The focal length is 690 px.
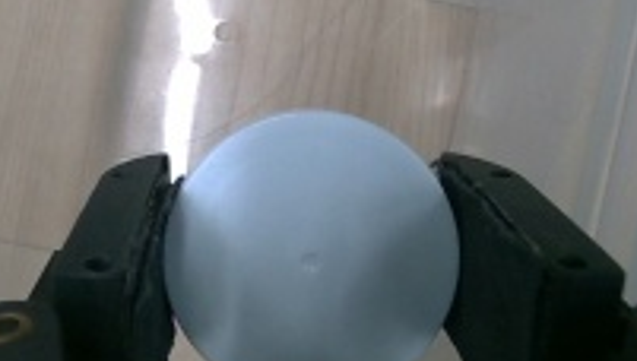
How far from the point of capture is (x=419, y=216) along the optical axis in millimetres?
90

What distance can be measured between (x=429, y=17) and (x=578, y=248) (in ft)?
0.421

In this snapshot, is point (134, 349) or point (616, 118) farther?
point (616, 118)

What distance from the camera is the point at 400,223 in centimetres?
9.0

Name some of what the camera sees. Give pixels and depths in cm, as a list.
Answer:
- white ball (308, 273): 8.7 cm

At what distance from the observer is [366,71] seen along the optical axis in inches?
7.71

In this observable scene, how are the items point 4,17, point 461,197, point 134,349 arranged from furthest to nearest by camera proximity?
point 4,17 → point 461,197 → point 134,349

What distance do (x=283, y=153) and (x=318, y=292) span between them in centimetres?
1.8

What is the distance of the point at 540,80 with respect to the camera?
0.650ft

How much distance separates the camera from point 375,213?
89mm

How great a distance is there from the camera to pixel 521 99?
19.8cm

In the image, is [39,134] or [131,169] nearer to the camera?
[131,169]

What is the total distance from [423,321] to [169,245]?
0.034 m

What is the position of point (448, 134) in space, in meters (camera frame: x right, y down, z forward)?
(0.036, -0.013, 0.198)

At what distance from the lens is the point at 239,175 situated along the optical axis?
3.50 inches

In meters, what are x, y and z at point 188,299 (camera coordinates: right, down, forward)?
(-0.017, 0.015, 0.089)

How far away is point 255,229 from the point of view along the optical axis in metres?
0.088

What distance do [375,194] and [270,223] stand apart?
0.014 metres
